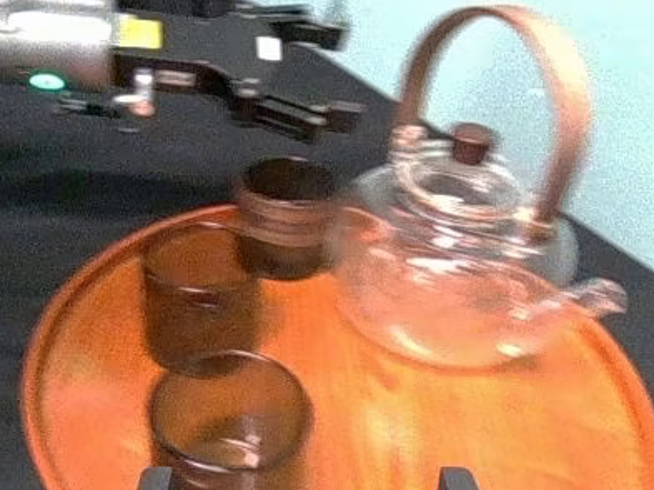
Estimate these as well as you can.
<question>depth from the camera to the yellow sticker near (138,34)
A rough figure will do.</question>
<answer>396 millimetres.</answer>
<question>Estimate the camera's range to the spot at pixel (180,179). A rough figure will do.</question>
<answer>546 millimetres.</answer>
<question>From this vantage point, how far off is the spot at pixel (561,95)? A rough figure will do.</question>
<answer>307 millimetres.</answer>
